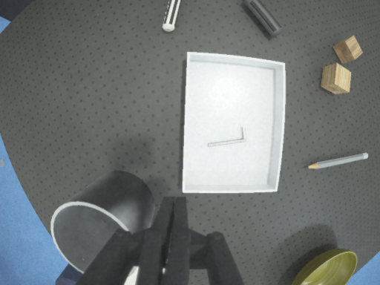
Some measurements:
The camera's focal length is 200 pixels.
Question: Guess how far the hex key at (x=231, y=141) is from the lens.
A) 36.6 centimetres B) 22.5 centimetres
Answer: B

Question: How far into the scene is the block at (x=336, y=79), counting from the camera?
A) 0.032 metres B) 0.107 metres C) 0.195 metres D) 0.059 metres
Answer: C

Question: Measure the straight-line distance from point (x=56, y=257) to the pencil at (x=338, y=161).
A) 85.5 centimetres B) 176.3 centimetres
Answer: B

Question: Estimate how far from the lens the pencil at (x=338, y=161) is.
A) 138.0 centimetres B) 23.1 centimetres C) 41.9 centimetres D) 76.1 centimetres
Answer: B

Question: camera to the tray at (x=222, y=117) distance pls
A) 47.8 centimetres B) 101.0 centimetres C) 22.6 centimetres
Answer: C

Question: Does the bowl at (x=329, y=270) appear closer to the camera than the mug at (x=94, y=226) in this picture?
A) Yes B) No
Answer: B

